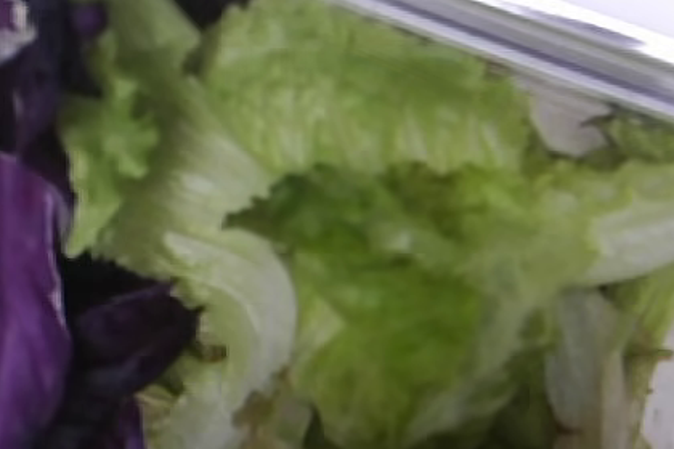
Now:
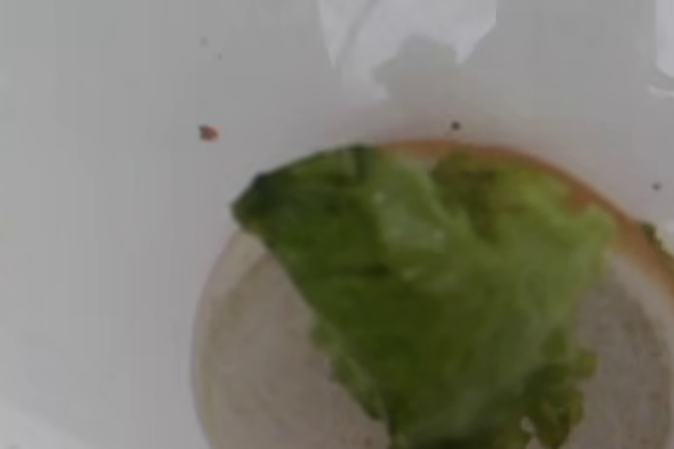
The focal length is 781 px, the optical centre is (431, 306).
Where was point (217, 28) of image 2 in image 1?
out of view
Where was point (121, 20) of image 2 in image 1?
out of view
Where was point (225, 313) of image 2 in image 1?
out of view
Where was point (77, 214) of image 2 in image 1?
out of view
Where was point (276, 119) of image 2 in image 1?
out of view
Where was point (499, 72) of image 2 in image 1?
out of view
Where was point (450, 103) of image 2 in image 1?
out of view
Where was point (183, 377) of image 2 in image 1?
out of view
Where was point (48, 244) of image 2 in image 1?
out of view
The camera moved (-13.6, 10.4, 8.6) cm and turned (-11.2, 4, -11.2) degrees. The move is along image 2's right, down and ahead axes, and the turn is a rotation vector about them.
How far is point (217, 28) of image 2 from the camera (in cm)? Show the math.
Same point in image 1: out of view, so can't triangulate
Estimated depth: about 13.2 cm
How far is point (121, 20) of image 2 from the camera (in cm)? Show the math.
Same point in image 1: out of view, so can't triangulate
Estimated depth: about 13.3 cm
